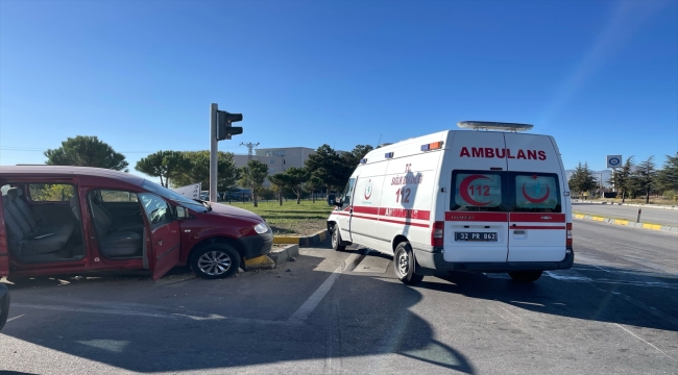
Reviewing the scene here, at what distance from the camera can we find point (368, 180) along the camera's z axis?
9656 mm

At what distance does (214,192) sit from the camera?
10492 mm

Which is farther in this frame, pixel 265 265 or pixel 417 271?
pixel 265 265

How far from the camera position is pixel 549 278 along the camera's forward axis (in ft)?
27.4

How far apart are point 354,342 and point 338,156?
3563 cm

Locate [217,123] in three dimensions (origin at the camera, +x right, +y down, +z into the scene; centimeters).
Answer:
(-279, -147, 1038)

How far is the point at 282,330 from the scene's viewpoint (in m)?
5.13

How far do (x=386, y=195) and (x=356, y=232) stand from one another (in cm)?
173

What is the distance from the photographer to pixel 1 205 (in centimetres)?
629

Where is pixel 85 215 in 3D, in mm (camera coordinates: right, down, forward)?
(-3683, 401, 6551)

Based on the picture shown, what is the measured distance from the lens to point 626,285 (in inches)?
307

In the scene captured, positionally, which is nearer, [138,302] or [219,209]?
[138,302]

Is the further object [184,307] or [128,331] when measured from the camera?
[184,307]

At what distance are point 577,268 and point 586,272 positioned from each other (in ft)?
1.66

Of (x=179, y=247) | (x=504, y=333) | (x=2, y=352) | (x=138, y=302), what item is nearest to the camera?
(x=2, y=352)

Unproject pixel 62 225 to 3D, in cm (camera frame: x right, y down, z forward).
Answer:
(-454, 62, 741)

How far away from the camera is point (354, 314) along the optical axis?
19.1ft

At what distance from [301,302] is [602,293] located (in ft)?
15.8

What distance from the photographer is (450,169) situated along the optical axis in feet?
22.0

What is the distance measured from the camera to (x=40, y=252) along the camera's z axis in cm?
660

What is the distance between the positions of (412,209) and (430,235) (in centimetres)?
77

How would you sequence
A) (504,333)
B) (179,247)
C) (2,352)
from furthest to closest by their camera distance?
(179,247) > (504,333) > (2,352)

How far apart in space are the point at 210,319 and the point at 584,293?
5750 millimetres
